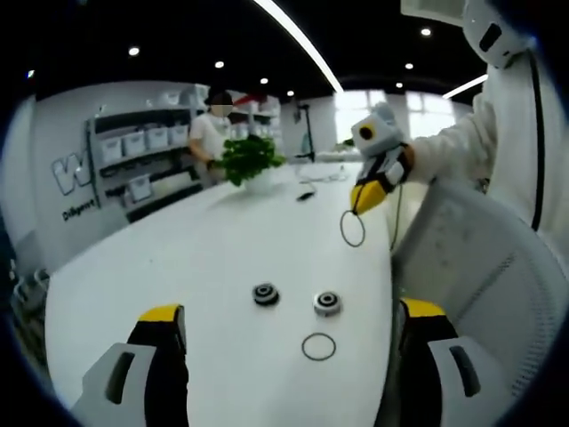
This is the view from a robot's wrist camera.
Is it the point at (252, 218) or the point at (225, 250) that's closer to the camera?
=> The point at (225, 250).
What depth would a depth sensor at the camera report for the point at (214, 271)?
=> 0.38 metres.
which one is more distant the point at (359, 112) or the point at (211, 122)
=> The point at (359, 112).
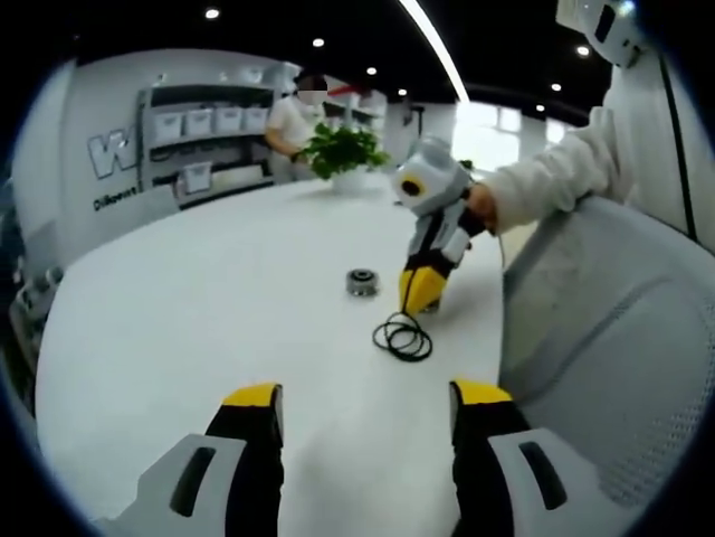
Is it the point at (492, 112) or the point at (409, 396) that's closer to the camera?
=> The point at (409, 396).
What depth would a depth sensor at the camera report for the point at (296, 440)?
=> 0.13 metres.
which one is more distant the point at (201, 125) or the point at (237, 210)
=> The point at (201, 125).
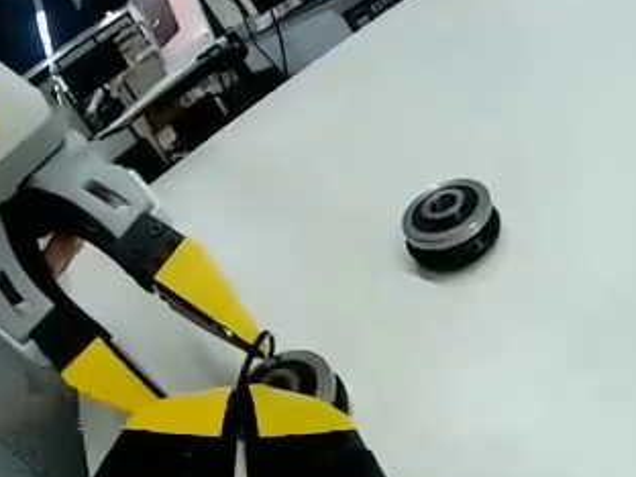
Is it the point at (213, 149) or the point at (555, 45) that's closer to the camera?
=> The point at (555, 45).
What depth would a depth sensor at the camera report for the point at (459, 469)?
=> 0.11 metres.
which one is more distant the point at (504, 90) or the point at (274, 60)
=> The point at (274, 60).
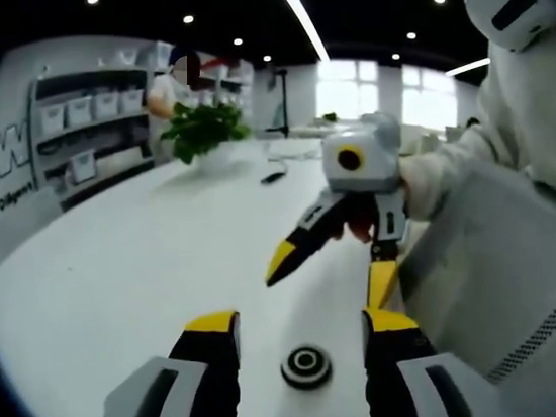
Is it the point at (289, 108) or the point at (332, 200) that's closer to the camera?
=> The point at (332, 200).
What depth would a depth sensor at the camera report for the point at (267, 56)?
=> 4.41 metres.
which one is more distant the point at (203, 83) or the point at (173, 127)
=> The point at (203, 83).
